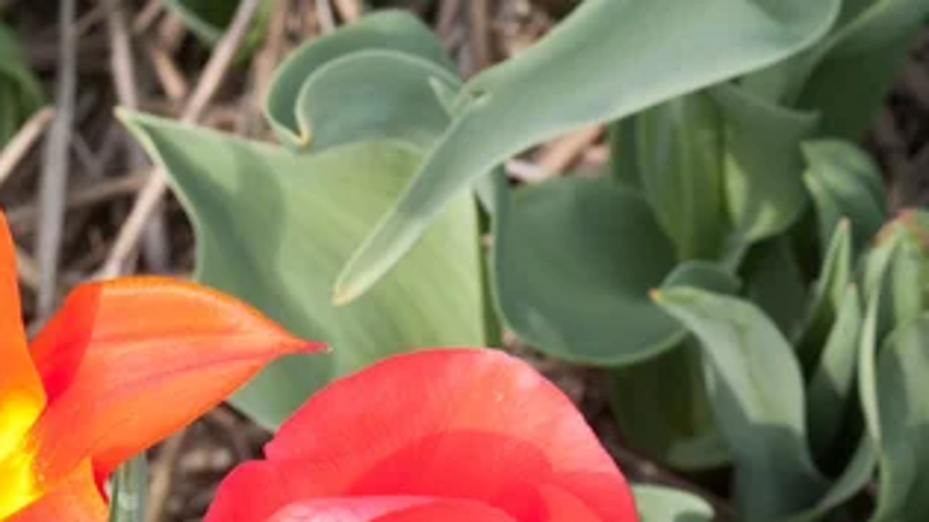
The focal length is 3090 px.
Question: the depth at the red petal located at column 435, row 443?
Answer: Close to 329 millimeters.

